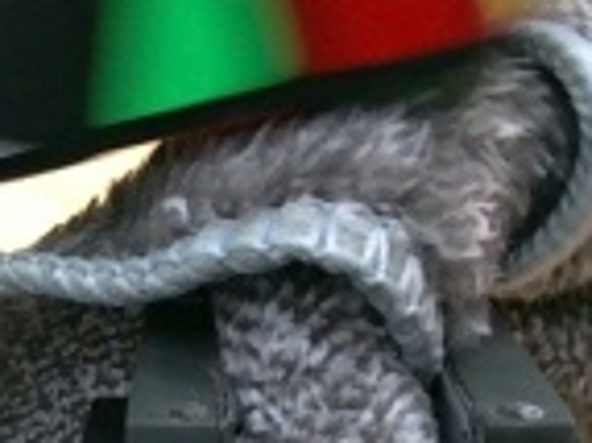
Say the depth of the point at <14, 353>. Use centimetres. Roughly 9.4 cm
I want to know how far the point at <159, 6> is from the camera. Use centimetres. Roughly 7.4 cm
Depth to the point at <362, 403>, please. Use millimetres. Roughly 76 mm
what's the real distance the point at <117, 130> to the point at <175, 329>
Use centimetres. Roughly 2.0 cm
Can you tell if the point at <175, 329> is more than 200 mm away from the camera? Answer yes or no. No
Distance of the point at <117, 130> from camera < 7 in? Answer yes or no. Yes
